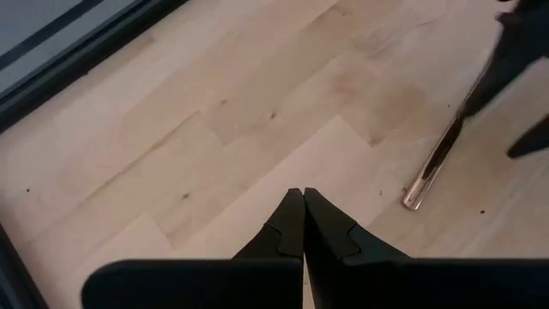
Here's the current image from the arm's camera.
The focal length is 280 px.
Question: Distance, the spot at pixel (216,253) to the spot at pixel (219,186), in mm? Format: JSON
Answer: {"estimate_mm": 59}

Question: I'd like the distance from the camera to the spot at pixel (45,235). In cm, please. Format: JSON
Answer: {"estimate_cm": 25.5}

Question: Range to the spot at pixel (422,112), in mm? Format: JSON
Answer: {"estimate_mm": 266}

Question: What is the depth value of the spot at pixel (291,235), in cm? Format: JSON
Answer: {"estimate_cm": 6.8}

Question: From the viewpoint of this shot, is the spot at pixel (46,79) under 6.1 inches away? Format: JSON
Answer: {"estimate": false}

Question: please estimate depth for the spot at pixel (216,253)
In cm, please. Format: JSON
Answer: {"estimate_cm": 24.4}

